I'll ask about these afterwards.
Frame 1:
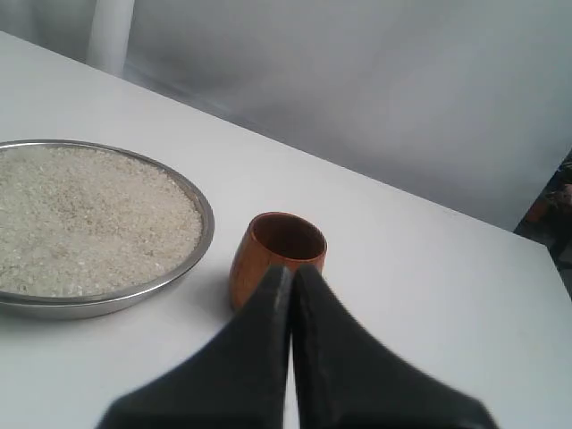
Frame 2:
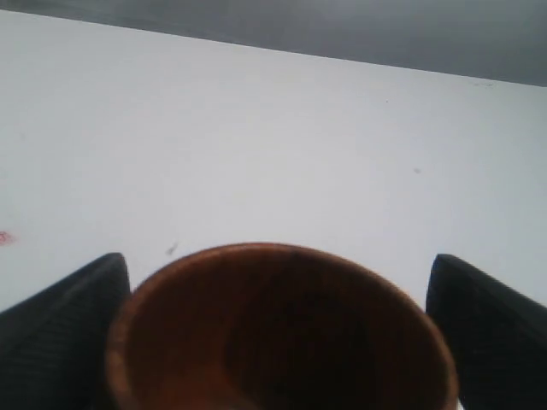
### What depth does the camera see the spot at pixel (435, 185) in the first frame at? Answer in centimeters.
80.4

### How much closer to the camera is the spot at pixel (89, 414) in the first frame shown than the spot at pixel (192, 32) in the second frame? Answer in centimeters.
27.9

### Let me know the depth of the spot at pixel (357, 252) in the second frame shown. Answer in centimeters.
22.3

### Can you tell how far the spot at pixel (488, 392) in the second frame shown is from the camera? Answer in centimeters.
8.0

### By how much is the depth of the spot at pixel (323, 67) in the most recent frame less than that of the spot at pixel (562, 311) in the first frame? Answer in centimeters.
12.1

